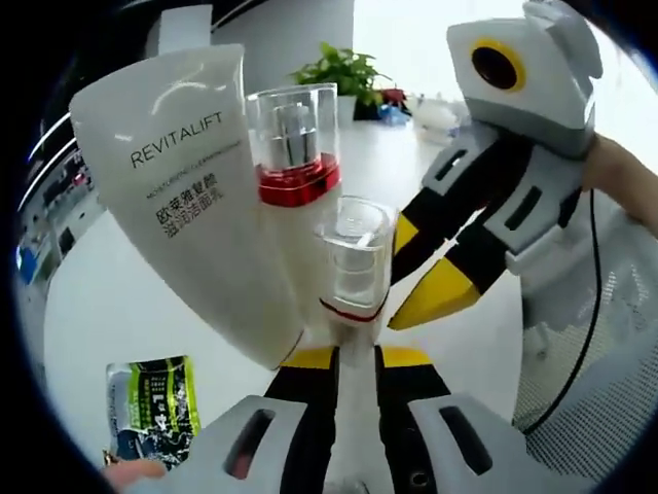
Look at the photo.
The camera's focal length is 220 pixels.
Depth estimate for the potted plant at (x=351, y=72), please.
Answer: around 62.0 cm
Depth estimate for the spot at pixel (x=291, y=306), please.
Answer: around 11.7 cm
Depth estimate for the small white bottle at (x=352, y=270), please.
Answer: around 8.0 cm
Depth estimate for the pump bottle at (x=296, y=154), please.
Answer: around 8.1 cm
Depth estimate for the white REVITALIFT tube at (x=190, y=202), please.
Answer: around 4.8 cm
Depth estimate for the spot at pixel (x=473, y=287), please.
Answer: around 8.0 cm
